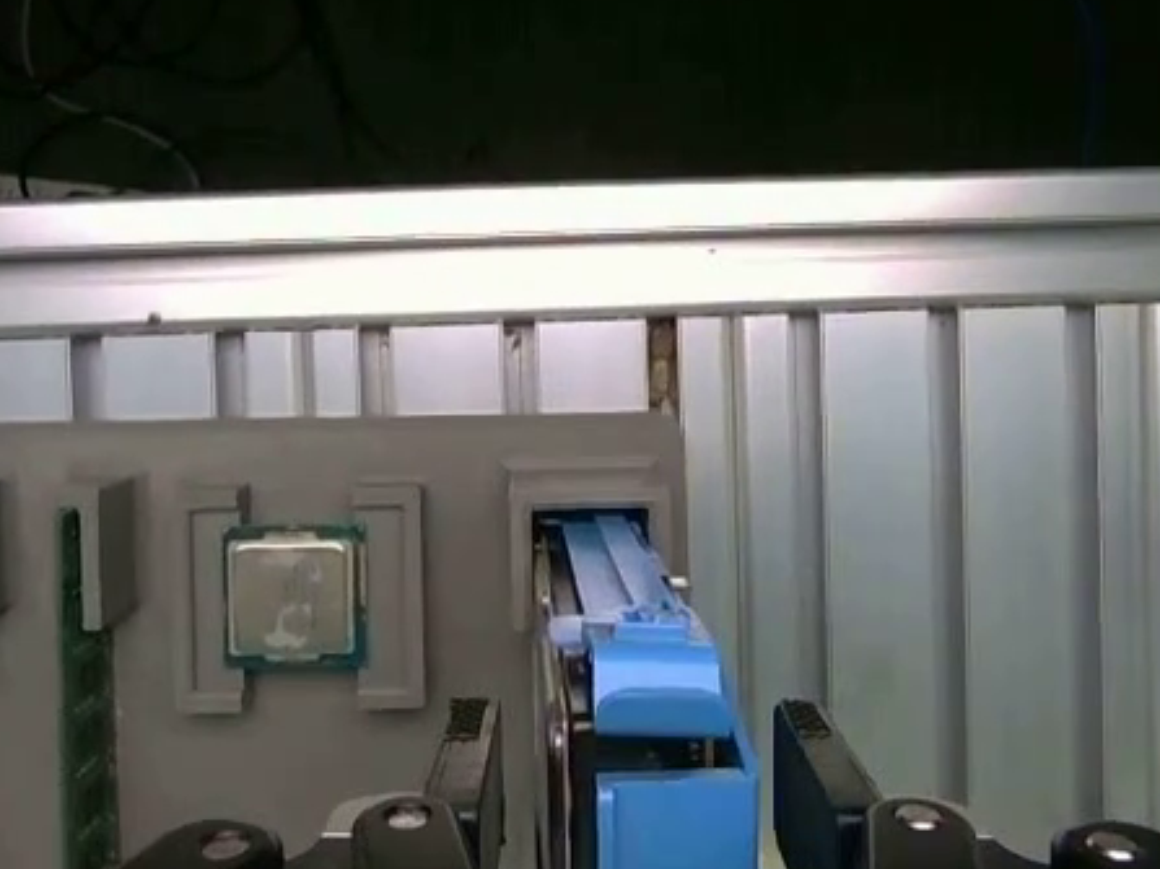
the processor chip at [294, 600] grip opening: 4 cm
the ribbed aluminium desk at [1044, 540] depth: 29 cm
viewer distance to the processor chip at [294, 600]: 26 cm
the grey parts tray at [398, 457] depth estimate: 27 cm
